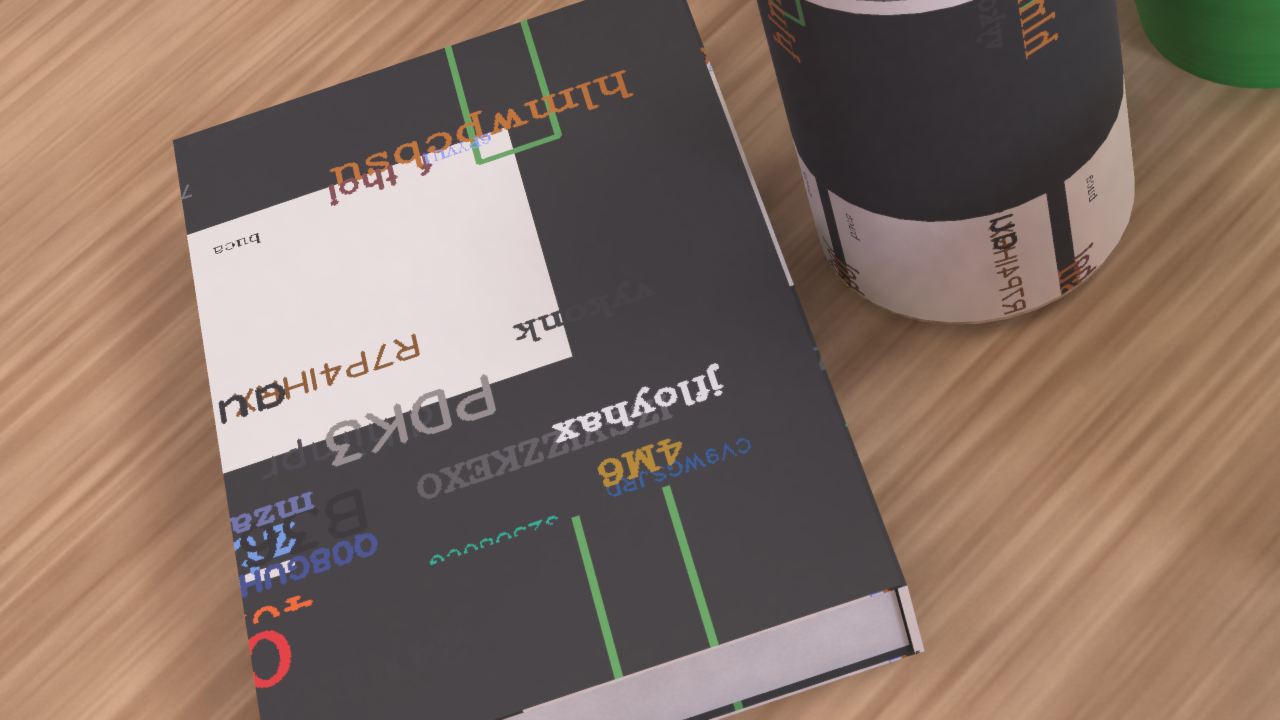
- What depth does the camera see pixel (670, 301) at?
- 21.1 inches
- I'd like to know how much farther pixel (767, 69) is than pixel (1082, 138) from where the camera is.
- 4.0 inches
- Guess how far pixel (1126, 481) is from the lens.
- 20.1 inches
- Is it the case that pixel (1166, 70) is closer to the camera than pixel (1251, 595)?
- no
